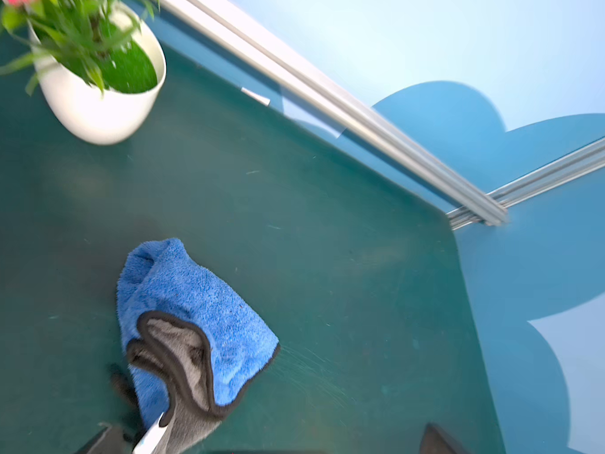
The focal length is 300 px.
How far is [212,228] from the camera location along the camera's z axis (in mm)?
320

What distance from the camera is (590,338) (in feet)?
1.734

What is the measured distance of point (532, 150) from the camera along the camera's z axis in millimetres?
615

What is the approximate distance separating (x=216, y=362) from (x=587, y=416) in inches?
23.78

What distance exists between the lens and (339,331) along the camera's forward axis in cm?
38.5

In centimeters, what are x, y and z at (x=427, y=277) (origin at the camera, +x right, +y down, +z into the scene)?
(22.3, 8.8, 56.3)

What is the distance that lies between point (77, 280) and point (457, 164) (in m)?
0.656

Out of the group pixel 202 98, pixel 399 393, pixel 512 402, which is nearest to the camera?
pixel 202 98

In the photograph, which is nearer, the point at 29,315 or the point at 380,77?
the point at 29,315

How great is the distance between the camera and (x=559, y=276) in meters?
0.580

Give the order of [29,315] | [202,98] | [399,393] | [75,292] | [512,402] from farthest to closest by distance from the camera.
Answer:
[512,402] → [399,393] → [202,98] → [75,292] → [29,315]

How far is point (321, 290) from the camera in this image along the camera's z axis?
39.1cm

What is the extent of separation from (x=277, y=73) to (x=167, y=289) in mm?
308

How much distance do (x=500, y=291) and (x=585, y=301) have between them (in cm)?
11.8

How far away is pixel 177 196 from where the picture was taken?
0.307 meters

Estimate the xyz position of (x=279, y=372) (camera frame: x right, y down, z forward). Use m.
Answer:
(-0.026, 0.147, 0.313)

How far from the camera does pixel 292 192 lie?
0.417m

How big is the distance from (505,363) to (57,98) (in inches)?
29.87

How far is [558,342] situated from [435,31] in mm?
518

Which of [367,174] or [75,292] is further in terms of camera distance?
[367,174]

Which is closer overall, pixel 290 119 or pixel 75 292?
pixel 75 292

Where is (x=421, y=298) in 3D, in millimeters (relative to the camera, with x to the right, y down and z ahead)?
(201, 116, 529)

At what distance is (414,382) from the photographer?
44.5 centimetres
